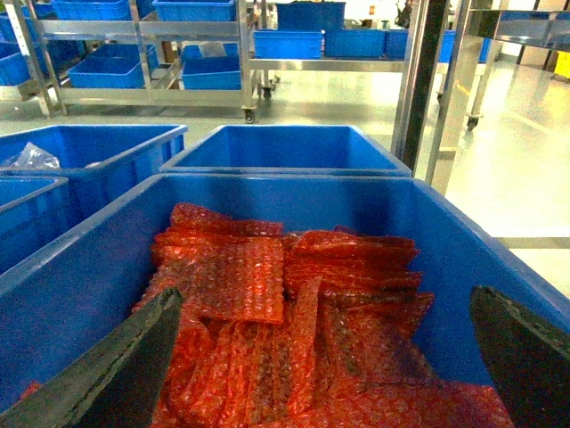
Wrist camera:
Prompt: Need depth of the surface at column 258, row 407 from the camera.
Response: approx. 23.6 centimeters

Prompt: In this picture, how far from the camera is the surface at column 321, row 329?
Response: approx. 32.9 centimeters

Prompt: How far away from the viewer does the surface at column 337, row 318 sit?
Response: approx. 34.4 centimeters

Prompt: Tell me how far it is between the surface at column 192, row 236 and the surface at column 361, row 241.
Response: approx. 19.3 centimeters

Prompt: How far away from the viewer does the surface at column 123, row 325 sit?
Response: approx. 8.1 centimeters

